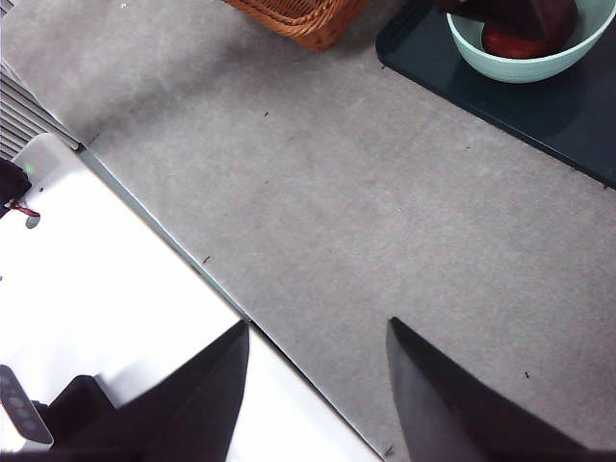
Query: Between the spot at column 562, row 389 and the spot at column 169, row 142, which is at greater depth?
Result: the spot at column 169, row 142
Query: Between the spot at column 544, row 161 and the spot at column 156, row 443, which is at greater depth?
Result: the spot at column 544, row 161
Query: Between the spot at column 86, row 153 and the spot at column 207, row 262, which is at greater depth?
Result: the spot at column 86, row 153
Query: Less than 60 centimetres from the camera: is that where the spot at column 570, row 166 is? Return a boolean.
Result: true
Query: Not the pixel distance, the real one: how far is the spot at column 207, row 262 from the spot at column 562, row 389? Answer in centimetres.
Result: 29.3 centimetres
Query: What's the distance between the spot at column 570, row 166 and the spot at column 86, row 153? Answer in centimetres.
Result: 48.8 centimetres
